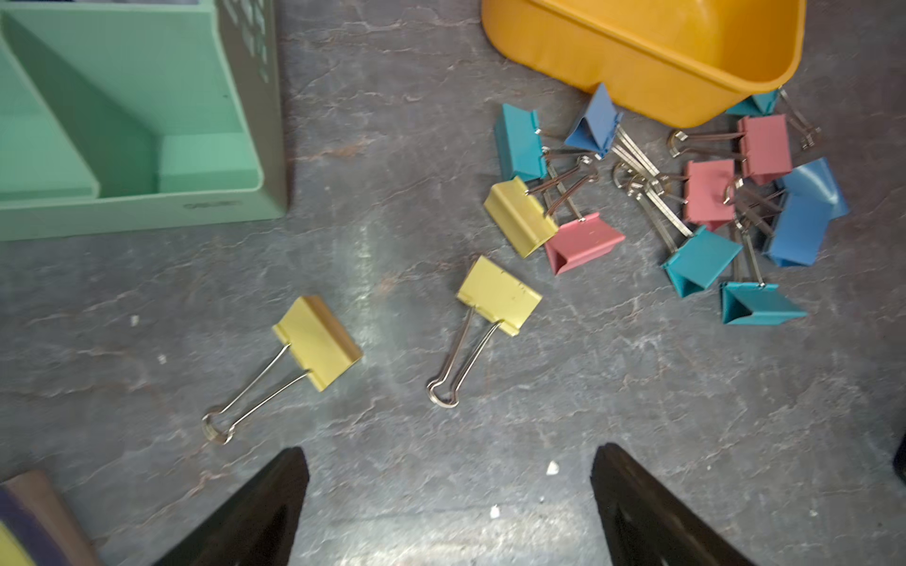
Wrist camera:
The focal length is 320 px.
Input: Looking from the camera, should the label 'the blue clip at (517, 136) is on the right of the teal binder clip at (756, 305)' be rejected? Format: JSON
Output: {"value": "yes"}
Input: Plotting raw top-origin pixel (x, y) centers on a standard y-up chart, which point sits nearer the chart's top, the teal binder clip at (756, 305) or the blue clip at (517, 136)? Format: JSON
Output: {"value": "the teal binder clip"}
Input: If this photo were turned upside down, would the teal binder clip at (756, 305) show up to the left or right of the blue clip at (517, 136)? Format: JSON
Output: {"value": "left"}
